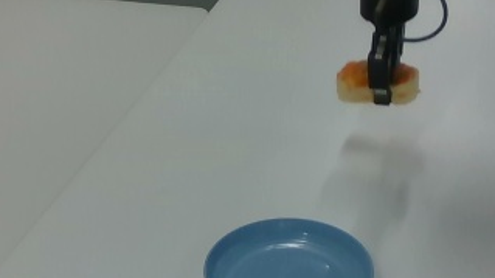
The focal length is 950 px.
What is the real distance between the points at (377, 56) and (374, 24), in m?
0.04
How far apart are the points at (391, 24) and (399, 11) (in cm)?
1.8
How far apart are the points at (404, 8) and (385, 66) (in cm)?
7.5
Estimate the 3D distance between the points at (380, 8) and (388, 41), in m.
0.04
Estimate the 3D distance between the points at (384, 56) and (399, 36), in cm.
4.8
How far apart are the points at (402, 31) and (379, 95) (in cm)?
8.9
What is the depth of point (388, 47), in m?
1.22
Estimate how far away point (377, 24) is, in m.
1.21
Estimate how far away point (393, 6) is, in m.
1.19
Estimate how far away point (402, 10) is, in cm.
119.7
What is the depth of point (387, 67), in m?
1.22
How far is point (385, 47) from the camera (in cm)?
122.7
